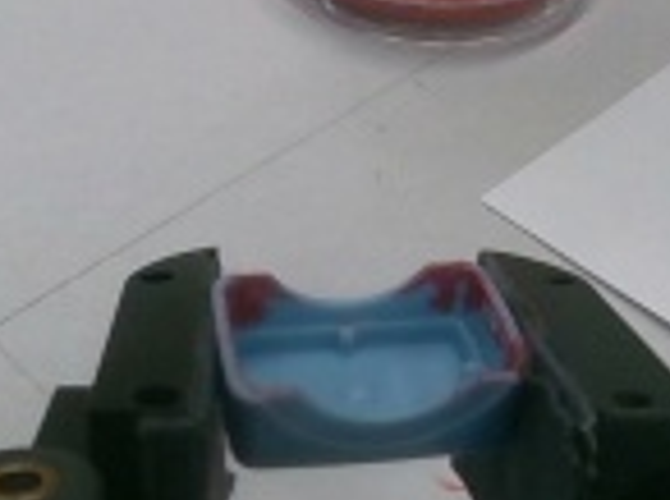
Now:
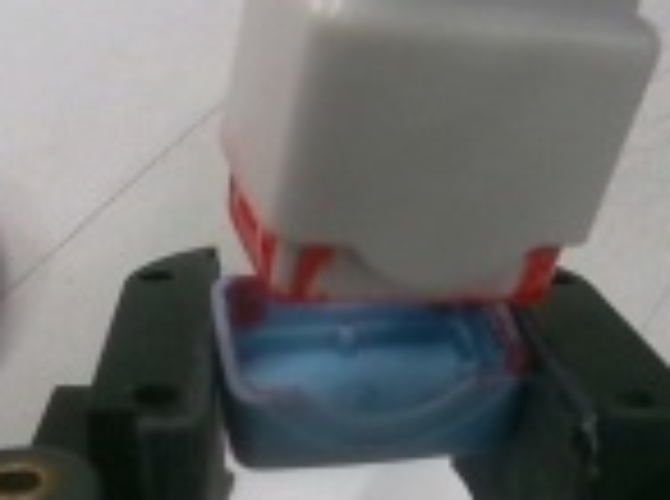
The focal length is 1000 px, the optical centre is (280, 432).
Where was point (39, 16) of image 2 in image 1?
out of view
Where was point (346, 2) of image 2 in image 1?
out of view
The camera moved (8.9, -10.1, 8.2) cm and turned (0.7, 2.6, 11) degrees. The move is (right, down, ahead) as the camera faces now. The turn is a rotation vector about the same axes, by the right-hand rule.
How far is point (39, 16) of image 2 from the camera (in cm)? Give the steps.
Same point in image 1: out of view, so can't triangulate
Estimated depth: about 21.7 cm
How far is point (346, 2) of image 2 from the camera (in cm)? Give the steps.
Same point in image 1: out of view, so can't triangulate
Estimated depth: about 5.9 cm
